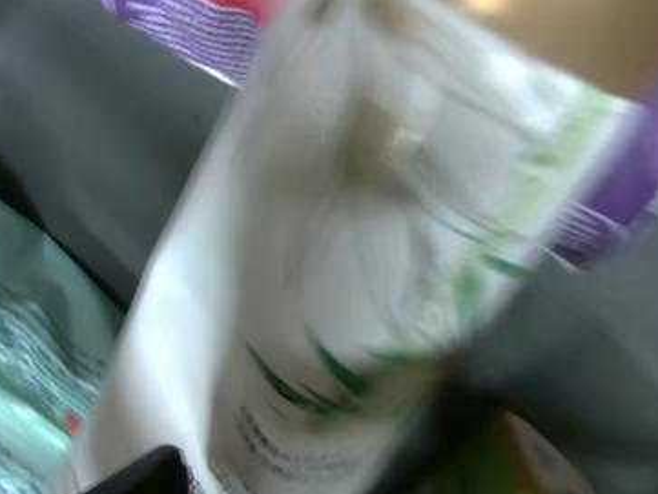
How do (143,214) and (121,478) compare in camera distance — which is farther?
(143,214)

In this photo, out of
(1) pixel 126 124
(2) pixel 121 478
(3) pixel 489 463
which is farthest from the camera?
(1) pixel 126 124

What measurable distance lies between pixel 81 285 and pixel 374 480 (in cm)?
9.5

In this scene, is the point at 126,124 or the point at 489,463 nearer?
the point at 489,463

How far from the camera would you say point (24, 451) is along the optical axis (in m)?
0.158

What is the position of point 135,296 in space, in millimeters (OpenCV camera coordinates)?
(-51, 13, 169)

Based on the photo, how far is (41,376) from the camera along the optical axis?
156 millimetres

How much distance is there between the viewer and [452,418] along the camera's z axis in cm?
15.8

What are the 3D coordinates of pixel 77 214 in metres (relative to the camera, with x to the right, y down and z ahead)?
(-0.065, -0.008, 0.167)

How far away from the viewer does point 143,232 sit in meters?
0.165

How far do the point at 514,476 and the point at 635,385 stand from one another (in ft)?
0.152

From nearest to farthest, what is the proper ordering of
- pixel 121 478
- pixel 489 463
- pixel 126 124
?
pixel 121 478 < pixel 489 463 < pixel 126 124

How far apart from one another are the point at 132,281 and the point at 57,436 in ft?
0.138

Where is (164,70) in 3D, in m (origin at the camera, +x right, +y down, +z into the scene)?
(-0.040, -0.044, 0.157)

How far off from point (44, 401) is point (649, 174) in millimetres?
147

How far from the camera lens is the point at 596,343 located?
0.481ft

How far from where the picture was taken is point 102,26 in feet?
0.512

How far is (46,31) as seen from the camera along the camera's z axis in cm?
15.5

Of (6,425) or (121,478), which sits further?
(6,425)

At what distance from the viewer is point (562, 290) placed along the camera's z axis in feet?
0.482

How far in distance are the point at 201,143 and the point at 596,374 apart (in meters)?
0.120

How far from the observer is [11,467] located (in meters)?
0.159
